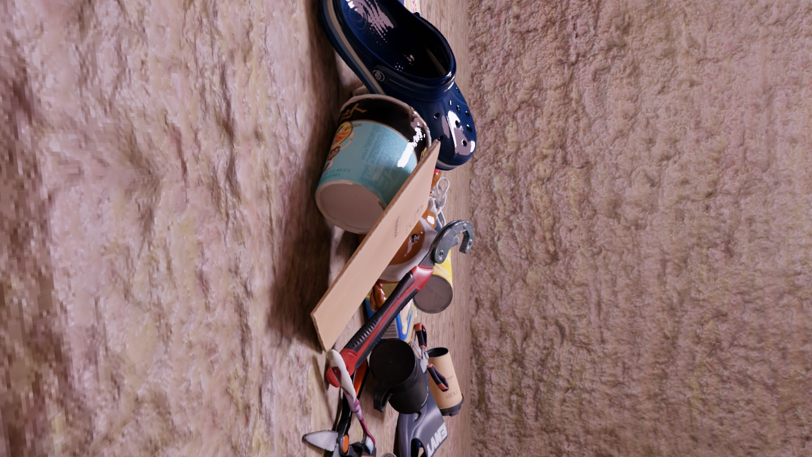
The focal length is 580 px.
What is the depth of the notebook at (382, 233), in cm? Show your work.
Edge pixels: (439, 150), (315, 329)
Physical size across the line of sight: about 22.0 cm
Size in the image = sqrt((439 - 315)^2 + (329 - 150)^2) = 218 px
Depth = focal length * physical size / size in the image = 580 * 22.0 / 218 = 58.5 cm
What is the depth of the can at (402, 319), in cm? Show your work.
Edge pixels: (390, 283), (390, 338)
Physical size across the line of sight: about 7.8 cm
Size in the image = 338 - 283 = 55 px
Depth = focal length * physical size / size in the image = 580 * 7.8 / 55 = 82.3 cm
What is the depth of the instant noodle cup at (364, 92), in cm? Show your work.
Edge pixels: (353, 88), (441, 170)
Physical size across the line of sight: about 15.7 cm
Size in the image = sqrt((441 - 353)^2 + (170 - 88)^2) = 120 px
Depth = focal length * physical size / size in the image = 580 * 15.7 / 120 = 75.9 cm
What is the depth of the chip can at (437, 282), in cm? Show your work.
Edge pixels: (450, 253), (416, 306)
Physical size across the line of sight: about 11.2 cm
Size in the image = sqrt((450 - 416)^2 + (306 - 253)^2) = 63 px
Depth = focal length * physical size / size in the image = 580 * 11.2 / 63 = 103.1 cm
